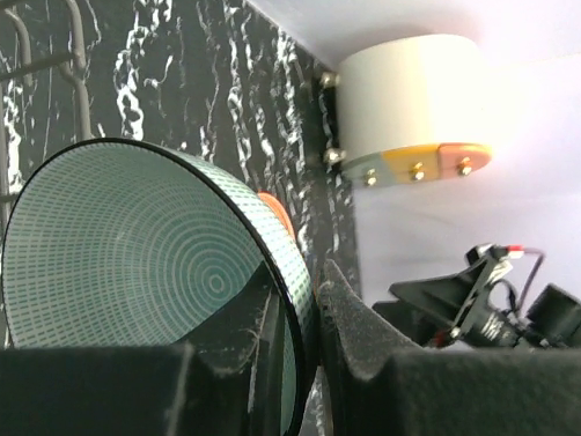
Guess how far the spot at 331,230 is from the lens. [millimetres] Reply in plain English.
Answer: Maybe 710 mm.
Guess how far the spot at 242,141 is from the lens. [millimetres] Reply in plain English.
Answer: Maybe 497 mm.
Guess how far the spot at 301,96 is from the lens. [millimetres] Reply in plain English.
Answer: Maybe 656 mm.
Guess how far the spot at 286,268 is from the lens. [millimetres] Reply in plain English.
Answer: Maybe 118 mm.
Guess how far the spot at 19,312 is from the lens. [millimetres] Reply in plain English.
Answer: Maybe 165 mm.
Guess how far the spot at 338,36 is from the lens. [millimetres] Reply in plain English.
Answer: Maybe 665 mm.
The spot at 225,143 is how far from the camera in millimetres? Reply in plain English.
Answer: It's roughly 465 mm from the lens.
How far is the spot at 301,96 to the spot at 331,230 in millimetres? Reply in plain English.
Answer: It comes to 209 mm.
